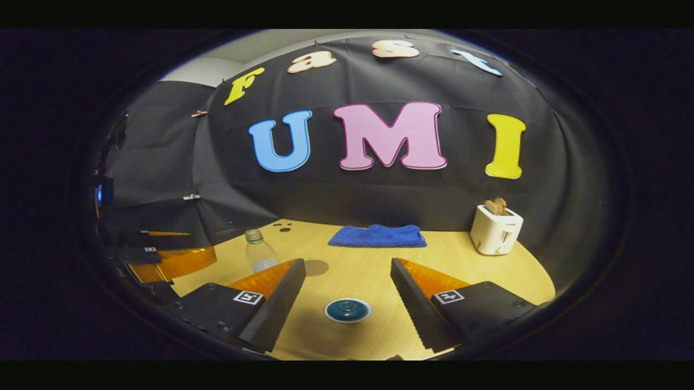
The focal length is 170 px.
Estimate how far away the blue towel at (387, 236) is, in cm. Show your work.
Physical span ≈ 34.7 cm
Edges: (333, 236), (422, 236)
Apparent span = 422 - 333 = 89 px
Distance from the camera = focal length * physical span / apparent span = 170 * 34.7 / 89 = 66.3 cm
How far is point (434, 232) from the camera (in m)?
0.663
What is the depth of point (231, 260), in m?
0.494
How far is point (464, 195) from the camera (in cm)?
54.8
